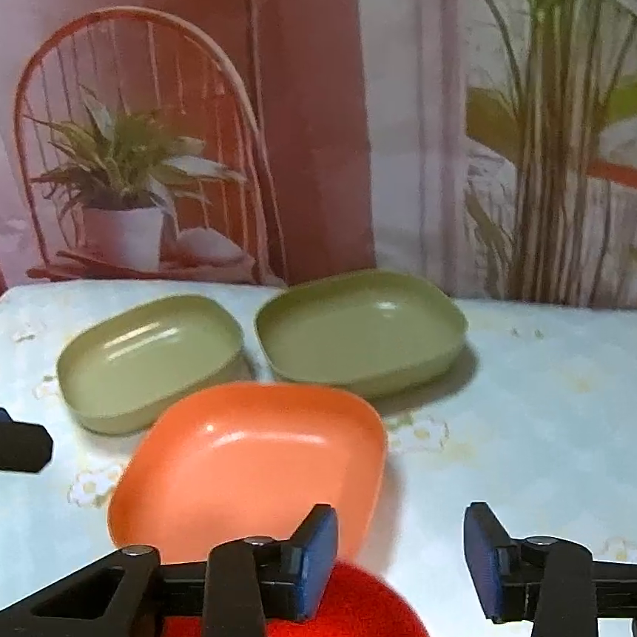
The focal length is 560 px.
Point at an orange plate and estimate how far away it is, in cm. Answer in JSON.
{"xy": [239, 461], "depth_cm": 32.1}
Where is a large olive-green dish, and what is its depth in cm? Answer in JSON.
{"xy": [371, 334], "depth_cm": 42.5}
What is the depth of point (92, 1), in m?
0.43
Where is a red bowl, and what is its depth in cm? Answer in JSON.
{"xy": [366, 627], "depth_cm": 20.1}
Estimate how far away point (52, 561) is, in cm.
26.7
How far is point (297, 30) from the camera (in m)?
0.43
